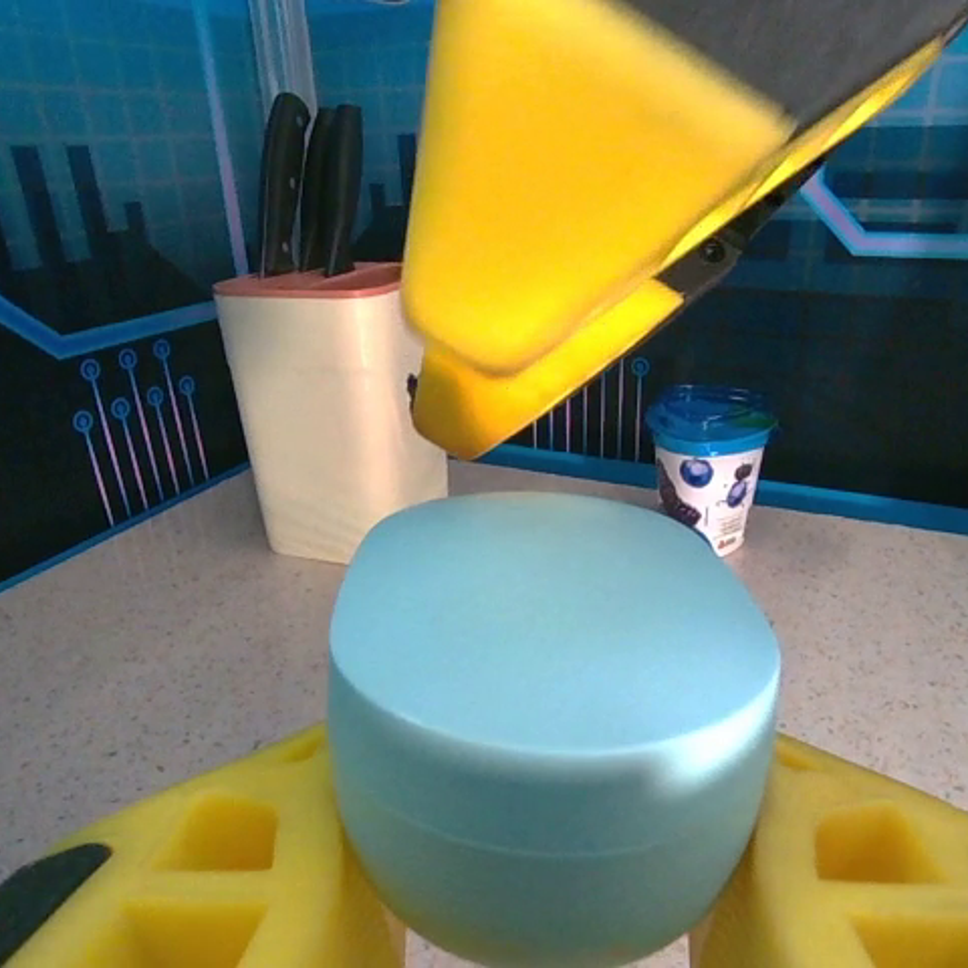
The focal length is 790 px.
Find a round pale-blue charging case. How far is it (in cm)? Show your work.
Pixel: (553, 684)
Edges: (330, 724), (774, 736)
Apparent size = sqrt((774 - 330)^2 + (736 - 724)^2) = 444 px
Actual size: about 3.6 cm
Distance = focal length * actual size / apparent size = 790 * 3.6 / 444 = 6.4 cm
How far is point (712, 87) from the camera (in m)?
0.064
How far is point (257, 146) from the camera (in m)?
0.767
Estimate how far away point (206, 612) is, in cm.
53.0
